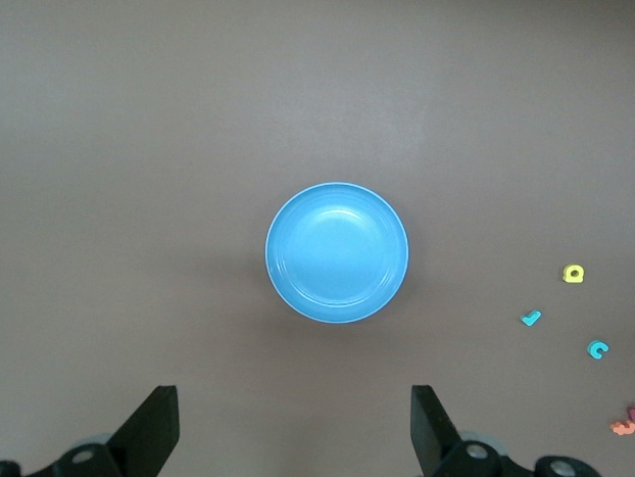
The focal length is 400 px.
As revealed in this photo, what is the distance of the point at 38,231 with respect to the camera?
0.592m

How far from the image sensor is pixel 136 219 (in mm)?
581

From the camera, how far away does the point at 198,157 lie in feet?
1.845

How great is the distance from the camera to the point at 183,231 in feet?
1.899

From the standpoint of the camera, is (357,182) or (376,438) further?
(376,438)

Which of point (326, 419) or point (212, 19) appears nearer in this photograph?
point (212, 19)

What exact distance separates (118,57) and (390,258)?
0.470 metres

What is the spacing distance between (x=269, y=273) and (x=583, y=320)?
45.7 centimetres

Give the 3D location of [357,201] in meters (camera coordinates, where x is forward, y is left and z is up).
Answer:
(0.551, -0.056, 0.051)

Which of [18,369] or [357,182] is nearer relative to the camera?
[357,182]

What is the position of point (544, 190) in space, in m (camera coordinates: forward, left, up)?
(0.540, -0.313, 0.066)

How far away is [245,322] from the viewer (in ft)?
1.944

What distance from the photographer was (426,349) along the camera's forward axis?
0.581 meters

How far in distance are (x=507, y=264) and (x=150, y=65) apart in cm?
57.2

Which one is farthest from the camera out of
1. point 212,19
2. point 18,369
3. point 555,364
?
point 18,369

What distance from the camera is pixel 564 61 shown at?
1.691ft

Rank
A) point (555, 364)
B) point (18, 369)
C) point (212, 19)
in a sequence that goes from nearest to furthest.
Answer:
point (212, 19), point (555, 364), point (18, 369)

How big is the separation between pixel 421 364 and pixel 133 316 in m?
0.442

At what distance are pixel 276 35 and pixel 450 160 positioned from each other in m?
0.291

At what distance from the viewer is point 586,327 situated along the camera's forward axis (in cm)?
56.2

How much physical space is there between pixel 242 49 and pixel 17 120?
1.122 ft

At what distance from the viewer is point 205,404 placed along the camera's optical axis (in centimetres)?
61.5

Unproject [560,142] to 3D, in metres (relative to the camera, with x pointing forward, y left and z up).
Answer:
(0.530, -0.329, 0.130)
